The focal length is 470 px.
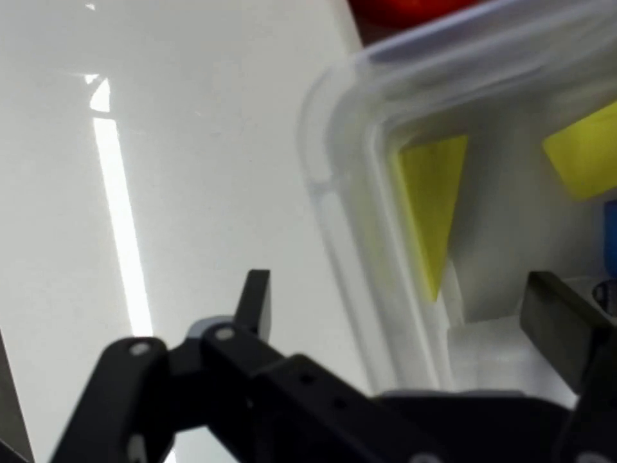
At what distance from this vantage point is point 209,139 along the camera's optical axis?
211 millimetres

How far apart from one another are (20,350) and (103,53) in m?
0.161

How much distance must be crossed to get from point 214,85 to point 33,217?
0.368ft

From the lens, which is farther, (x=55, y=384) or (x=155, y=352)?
(x=55, y=384)

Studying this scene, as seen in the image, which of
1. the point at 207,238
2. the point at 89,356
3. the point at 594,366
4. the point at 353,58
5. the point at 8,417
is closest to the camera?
the point at 594,366

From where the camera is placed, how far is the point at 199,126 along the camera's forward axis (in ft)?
0.689

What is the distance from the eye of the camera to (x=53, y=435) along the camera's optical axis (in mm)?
261

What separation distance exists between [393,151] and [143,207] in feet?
0.388

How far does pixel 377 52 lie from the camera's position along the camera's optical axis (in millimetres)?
192

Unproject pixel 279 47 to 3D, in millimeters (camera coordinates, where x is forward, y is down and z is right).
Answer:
(198, -77, -12)

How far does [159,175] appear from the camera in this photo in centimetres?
21.8

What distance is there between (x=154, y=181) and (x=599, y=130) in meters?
0.186

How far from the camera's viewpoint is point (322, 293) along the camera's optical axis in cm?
22.3

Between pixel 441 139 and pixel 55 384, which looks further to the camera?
pixel 55 384

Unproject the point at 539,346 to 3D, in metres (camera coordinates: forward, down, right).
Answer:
(0.149, 0.036, 0.073)

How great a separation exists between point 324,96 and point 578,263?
0.431 feet

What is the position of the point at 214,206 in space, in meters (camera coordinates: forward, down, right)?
(0.218, -0.011, -0.044)

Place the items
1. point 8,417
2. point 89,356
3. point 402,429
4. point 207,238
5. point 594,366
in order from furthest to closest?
1. point 8,417
2. point 89,356
3. point 207,238
4. point 594,366
5. point 402,429

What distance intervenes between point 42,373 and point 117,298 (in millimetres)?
66

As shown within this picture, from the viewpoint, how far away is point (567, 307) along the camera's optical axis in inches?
5.20

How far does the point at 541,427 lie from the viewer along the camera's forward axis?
87 millimetres

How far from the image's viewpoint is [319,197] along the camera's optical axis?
8.33 inches
